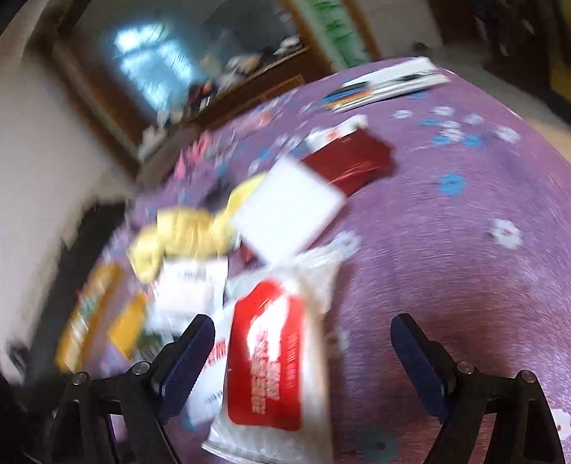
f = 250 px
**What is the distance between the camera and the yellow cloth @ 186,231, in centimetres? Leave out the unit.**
21.5

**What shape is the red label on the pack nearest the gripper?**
Roughly rectangular

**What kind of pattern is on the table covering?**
It has a floral-looking pattern with pale and blue blotches.

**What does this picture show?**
Two black gripper fingers reach toward a cluttered table with a purple cover, where small packs and other items are piled up.

